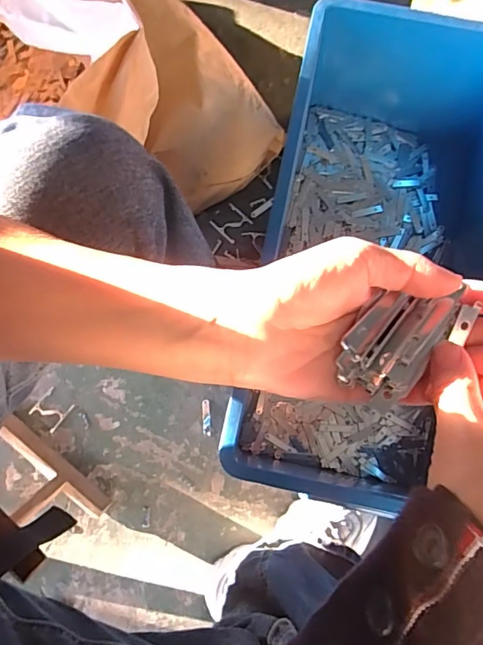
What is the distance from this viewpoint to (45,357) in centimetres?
23.0

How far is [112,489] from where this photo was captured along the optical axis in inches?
27.04

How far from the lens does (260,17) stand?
0.88 m

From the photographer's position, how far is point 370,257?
0.705 ft

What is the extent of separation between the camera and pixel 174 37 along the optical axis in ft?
2.34

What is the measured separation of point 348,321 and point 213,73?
62.3cm

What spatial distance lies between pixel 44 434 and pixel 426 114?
76.0cm

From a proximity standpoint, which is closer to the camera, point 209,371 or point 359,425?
point 209,371

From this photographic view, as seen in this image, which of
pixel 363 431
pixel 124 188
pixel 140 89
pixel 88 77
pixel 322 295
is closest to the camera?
pixel 322 295

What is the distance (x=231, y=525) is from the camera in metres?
0.68

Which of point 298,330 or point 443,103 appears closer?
point 298,330

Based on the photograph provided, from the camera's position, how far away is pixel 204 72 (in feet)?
2.36

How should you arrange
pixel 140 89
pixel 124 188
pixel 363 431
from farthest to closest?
pixel 363 431 > pixel 140 89 > pixel 124 188

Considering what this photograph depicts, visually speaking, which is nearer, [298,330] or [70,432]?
[298,330]

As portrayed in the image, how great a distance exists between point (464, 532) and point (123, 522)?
613mm

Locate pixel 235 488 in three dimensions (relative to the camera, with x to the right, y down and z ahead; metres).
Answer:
(-0.009, 0.243, 0.692)

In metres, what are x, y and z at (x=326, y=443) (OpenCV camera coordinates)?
(0.122, 0.174, 0.685)

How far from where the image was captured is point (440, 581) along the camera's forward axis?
159 millimetres

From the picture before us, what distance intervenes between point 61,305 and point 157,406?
0.52m

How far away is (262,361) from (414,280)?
7.9 cm

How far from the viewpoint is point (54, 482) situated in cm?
66.7

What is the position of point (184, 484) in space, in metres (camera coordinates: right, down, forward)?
(-0.083, 0.238, 0.693)

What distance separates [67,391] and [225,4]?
72.4 cm
